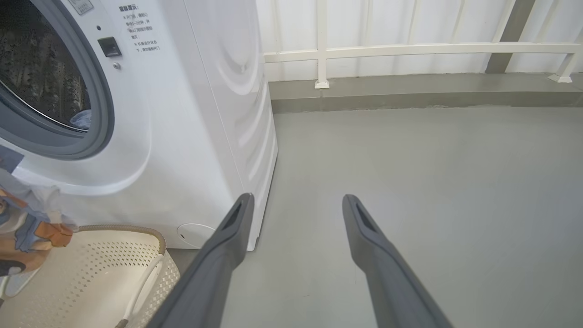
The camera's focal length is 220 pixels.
Measure the straight-line distance from the spot at (377, 83) to the white railing at pixel (410, 48). Answer: 19.2 cm.
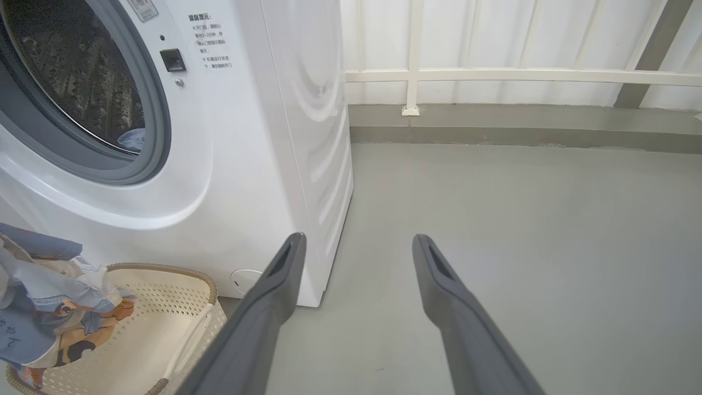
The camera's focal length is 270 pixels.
Measure the straight-line distance from the spot at (596, 282) to the basket at pixel (203, 286). Answer: 73.2 cm.
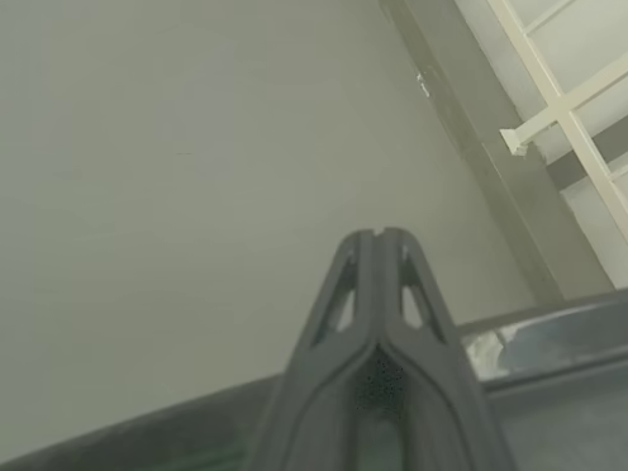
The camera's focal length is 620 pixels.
Measure the straight-line distance from the spot at (141, 376) to the spot at (114, 400). Answer: 3.7 cm.
